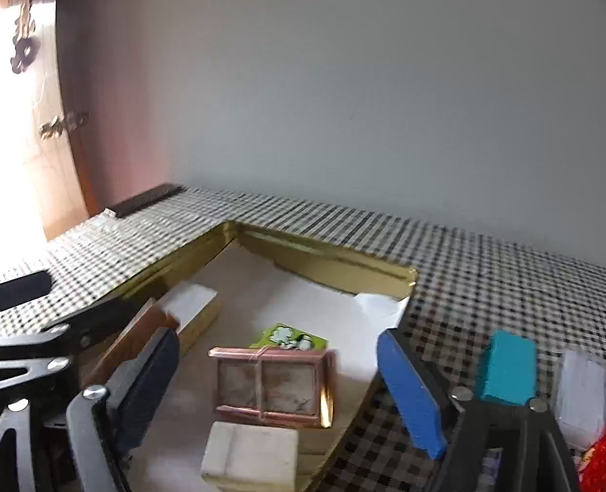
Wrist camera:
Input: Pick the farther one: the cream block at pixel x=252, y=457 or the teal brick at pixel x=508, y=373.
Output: teal brick
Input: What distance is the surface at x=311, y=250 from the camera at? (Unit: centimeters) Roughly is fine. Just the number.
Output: 26
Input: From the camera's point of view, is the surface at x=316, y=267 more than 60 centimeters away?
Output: No.
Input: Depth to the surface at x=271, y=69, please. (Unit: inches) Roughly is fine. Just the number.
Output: 16
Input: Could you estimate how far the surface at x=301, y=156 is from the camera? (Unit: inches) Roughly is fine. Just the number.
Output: 18
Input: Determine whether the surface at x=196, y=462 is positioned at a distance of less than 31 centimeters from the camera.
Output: Yes.
